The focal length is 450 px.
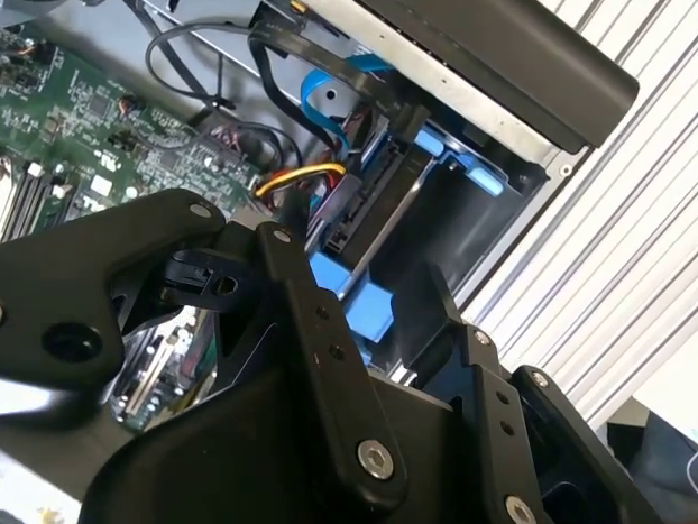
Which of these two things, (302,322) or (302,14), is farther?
(302,14)

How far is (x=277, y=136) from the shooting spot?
12.86 inches

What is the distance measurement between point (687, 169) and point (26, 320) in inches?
16.93

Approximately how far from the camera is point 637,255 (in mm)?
373

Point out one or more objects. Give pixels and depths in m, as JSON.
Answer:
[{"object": "blue bracket", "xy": [363, 312], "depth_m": 0.218}]

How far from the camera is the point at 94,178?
13.01 inches

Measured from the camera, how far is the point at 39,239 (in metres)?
0.074

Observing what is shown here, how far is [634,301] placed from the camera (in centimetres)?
38.8

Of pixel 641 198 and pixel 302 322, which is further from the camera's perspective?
pixel 641 198

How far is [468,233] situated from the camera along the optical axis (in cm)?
23.6

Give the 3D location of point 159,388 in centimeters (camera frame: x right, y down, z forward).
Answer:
(-16.7, 11.2, 38.9)

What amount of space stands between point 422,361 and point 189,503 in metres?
0.083

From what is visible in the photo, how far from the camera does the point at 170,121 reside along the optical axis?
0.316m

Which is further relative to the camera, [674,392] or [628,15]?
[674,392]

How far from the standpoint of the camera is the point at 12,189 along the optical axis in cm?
32.8

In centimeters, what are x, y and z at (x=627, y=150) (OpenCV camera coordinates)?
(21.6, -8.6, 34.2)

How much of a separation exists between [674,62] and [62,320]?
0.407m

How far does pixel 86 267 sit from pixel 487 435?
0.076m
